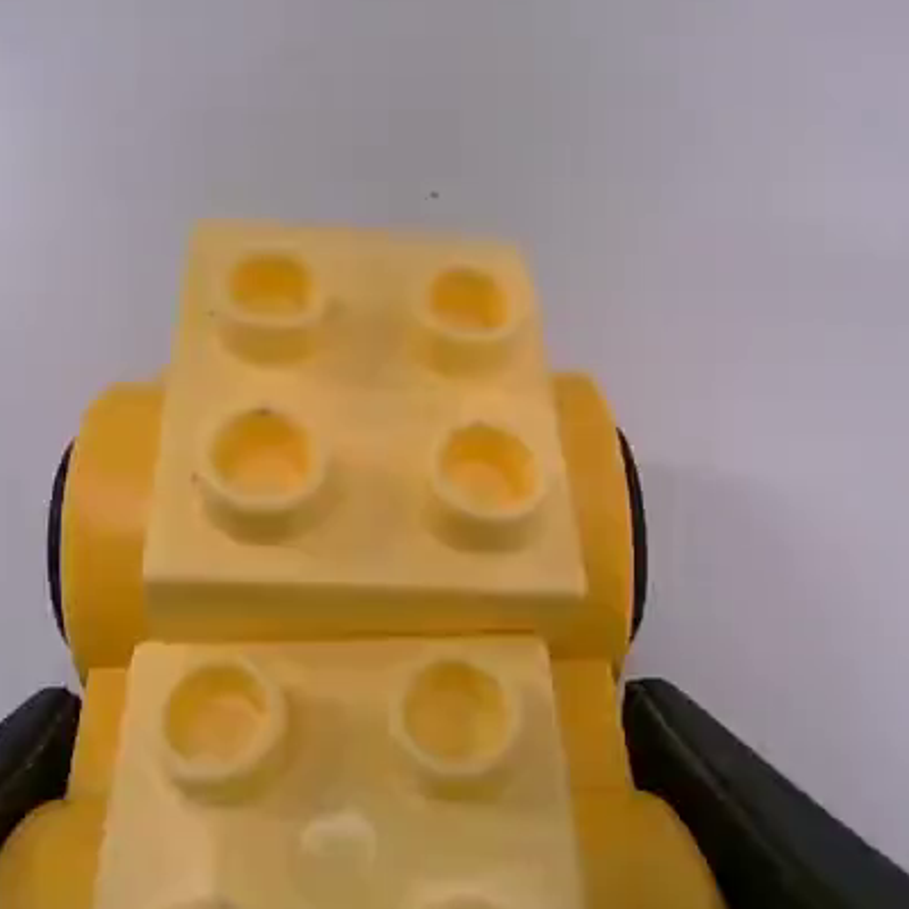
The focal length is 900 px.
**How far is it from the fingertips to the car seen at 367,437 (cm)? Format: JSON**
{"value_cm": 3.8}

